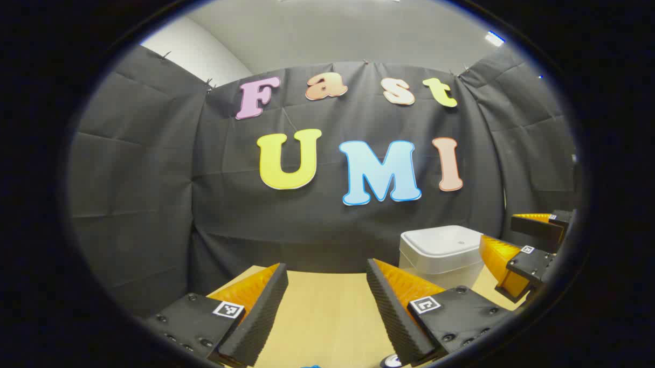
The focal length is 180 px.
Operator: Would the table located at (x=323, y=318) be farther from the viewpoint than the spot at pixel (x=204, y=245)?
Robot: no
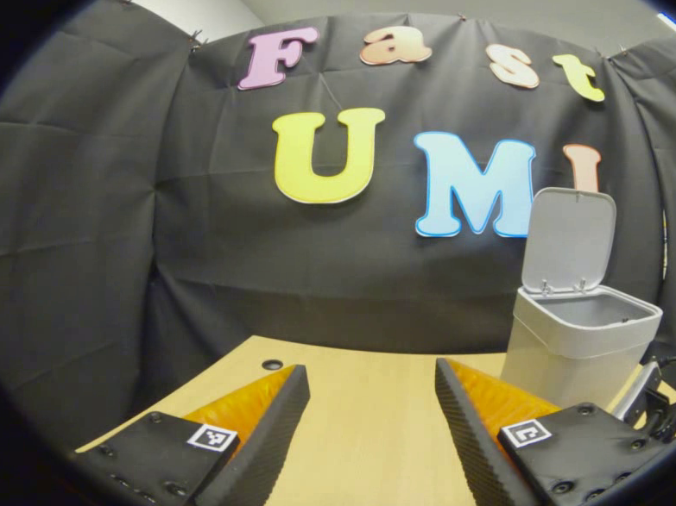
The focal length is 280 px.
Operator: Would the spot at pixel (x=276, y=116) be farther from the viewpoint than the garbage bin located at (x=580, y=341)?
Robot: yes
